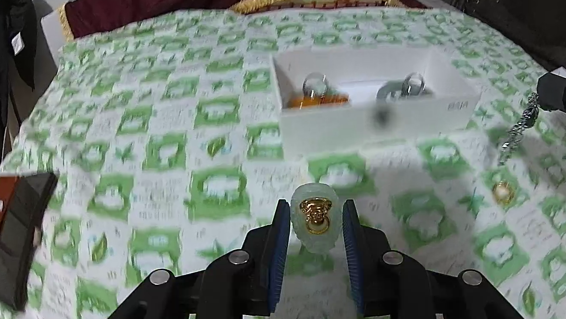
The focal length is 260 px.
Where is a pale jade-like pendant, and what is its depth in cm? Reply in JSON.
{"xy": [315, 238], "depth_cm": 12.2}
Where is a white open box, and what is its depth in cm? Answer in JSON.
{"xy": [371, 124], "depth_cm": 20.3}
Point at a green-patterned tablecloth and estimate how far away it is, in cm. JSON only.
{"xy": [166, 150], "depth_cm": 20.2}
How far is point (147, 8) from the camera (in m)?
0.355
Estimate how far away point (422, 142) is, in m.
0.224
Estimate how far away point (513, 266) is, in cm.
13.5
